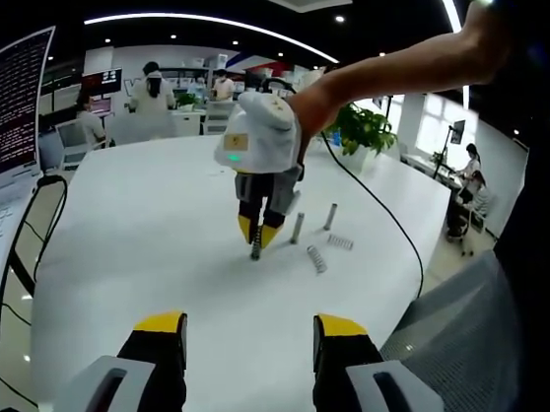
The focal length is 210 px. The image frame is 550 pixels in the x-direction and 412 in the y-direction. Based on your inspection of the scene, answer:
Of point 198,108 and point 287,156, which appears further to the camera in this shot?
point 198,108

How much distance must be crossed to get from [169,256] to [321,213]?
0.35 m

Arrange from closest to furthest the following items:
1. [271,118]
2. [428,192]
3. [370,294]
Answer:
[271,118]
[370,294]
[428,192]

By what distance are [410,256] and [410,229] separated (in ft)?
0.52

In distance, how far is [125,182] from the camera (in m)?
0.47

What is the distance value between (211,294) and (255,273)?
7.4cm

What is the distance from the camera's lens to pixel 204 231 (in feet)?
1.17

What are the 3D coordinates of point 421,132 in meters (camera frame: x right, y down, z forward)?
(3.778, -1.929, 4.140)

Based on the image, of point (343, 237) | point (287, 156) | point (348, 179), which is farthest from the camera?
point (348, 179)

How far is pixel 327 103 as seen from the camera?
0.706 ft

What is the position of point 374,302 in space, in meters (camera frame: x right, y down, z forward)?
(0.157, 0.144, 0.272)

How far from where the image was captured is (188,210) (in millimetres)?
407

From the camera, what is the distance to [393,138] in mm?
868

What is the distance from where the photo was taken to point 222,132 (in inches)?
113.93

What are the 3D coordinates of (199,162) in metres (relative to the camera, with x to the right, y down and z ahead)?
(-0.259, -0.157, 0.684)

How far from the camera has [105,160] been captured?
0.63 meters

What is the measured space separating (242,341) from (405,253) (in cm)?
39.6

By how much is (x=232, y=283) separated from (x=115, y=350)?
7.09 inches

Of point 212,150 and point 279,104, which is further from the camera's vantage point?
point 212,150

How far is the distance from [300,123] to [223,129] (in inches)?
116.70

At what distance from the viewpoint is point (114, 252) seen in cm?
25.7

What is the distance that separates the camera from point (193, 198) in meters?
0.45
